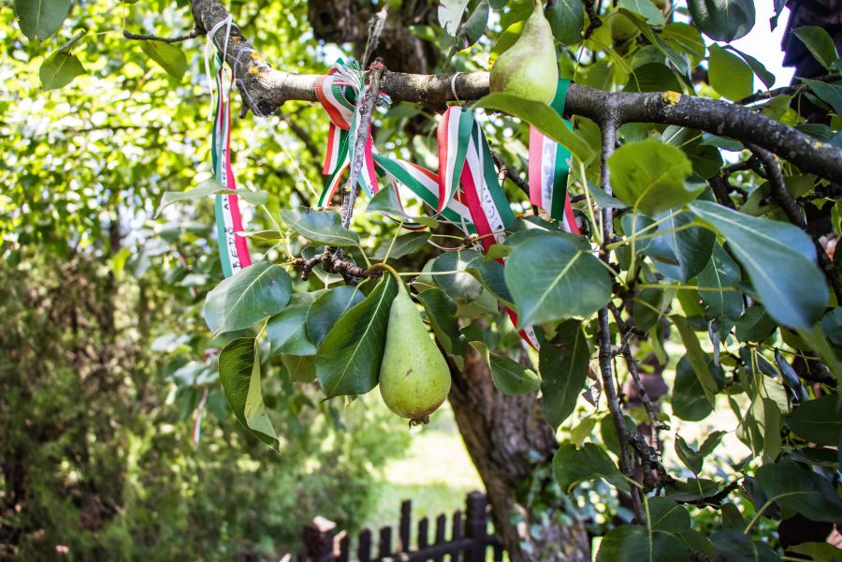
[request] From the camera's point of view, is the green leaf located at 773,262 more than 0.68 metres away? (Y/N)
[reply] N
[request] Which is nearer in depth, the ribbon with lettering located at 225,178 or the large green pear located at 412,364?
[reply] the large green pear
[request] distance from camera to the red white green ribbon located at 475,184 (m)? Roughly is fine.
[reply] 0.59 metres
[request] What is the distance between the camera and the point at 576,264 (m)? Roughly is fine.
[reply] 0.44 metres
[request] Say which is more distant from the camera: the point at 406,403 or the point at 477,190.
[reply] the point at 477,190
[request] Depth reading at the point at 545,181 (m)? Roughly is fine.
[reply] 0.56 metres
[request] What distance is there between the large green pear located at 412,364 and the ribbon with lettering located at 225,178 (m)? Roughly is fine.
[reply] 0.26 metres
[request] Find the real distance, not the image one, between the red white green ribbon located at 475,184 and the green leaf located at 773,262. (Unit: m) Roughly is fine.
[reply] 0.24 metres
